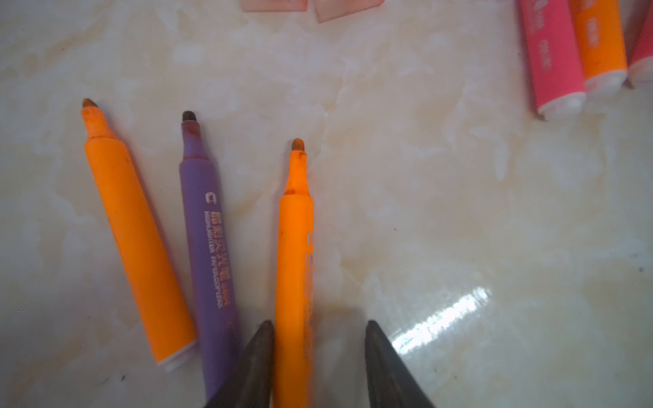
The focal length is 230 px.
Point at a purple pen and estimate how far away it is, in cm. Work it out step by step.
Pixel: (208, 265)
Edge pixels: (189, 257), (228, 252)
Size in pixels = √((228 - 189)² + (257 - 252)²) = 39 px
Actual size ≈ 1.5 cm
Depth = focal length × actual size / size in pixels = 230 × 1.5 / 39 = 8.8 cm
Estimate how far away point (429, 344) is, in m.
0.097
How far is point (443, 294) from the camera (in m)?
0.100
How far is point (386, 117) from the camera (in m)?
0.113
